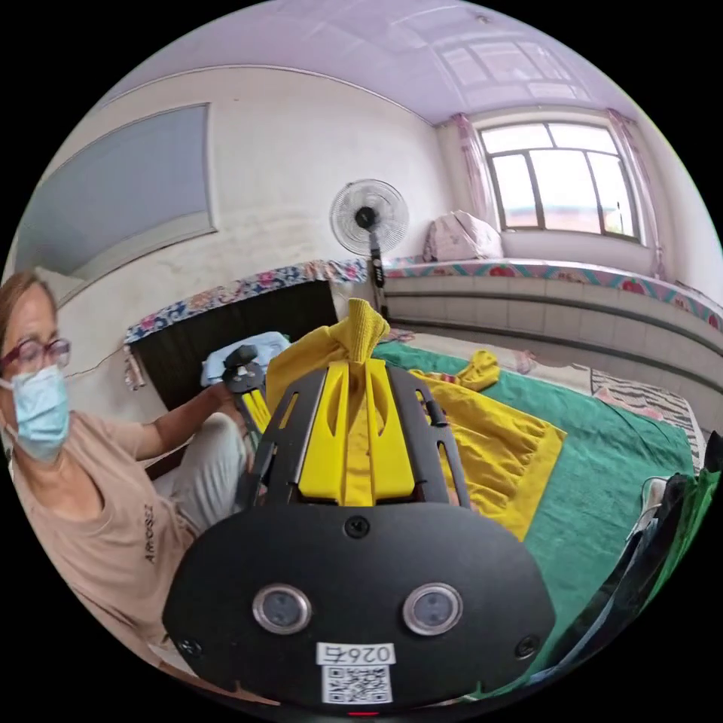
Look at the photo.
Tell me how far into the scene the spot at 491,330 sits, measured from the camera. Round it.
65 in
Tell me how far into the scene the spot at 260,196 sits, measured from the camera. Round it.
59 in
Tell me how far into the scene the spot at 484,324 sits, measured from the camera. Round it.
67 in
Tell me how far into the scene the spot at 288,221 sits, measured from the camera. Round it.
68 in
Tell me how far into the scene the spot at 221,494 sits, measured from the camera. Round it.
24 in
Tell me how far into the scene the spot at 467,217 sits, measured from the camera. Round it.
97 in
